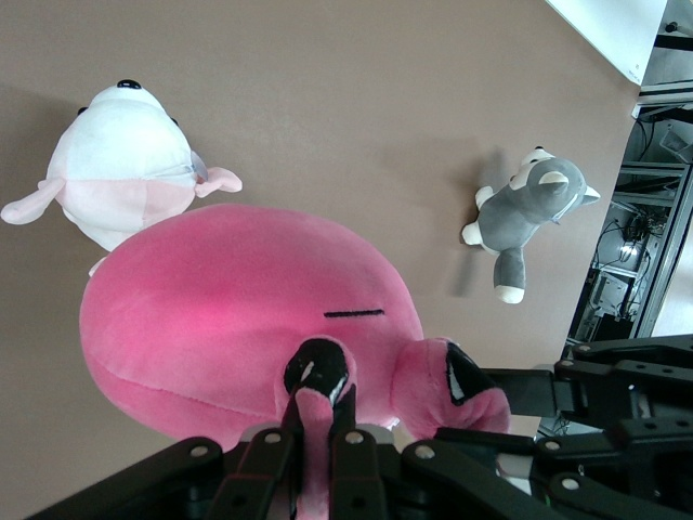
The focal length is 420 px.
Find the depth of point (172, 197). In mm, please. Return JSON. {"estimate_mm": 320}
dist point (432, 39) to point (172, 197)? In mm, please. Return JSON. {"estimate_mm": 492}
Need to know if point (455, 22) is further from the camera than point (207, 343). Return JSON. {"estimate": true}
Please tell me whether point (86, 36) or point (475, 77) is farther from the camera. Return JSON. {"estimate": "point (475, 77)"}
